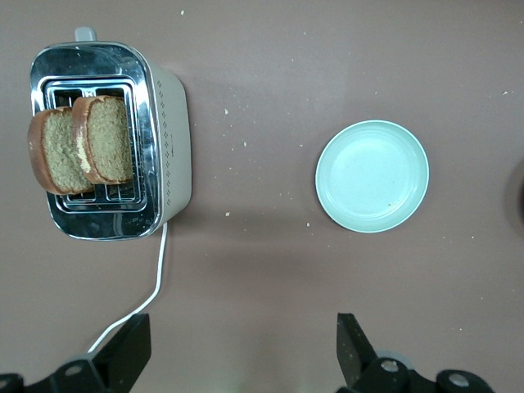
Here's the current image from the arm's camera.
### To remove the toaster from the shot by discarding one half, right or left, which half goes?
Left

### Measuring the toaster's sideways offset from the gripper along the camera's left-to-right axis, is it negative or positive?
Negative

